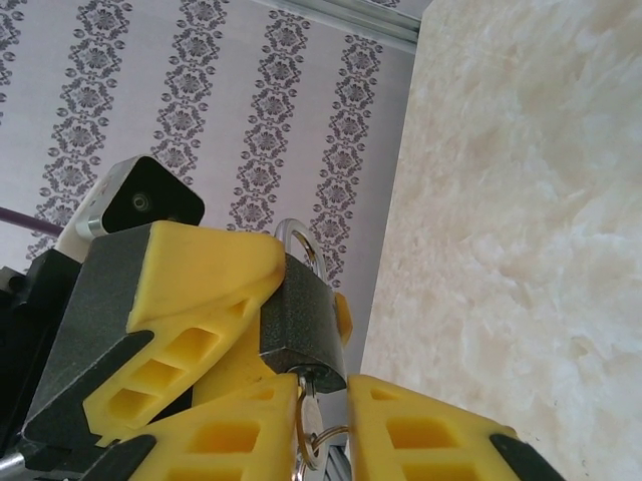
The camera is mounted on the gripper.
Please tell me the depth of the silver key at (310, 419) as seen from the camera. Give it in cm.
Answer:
9.5 centimetres
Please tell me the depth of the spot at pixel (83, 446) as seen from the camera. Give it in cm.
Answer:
9.9 centimetres
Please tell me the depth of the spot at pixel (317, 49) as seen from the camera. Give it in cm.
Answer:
66.6 centimetres
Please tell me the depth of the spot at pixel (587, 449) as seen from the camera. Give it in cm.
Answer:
23.8 centimetres
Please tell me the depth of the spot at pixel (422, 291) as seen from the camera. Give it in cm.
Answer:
46.8 centimetres
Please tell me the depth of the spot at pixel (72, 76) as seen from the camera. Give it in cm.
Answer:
57.8 centimetres
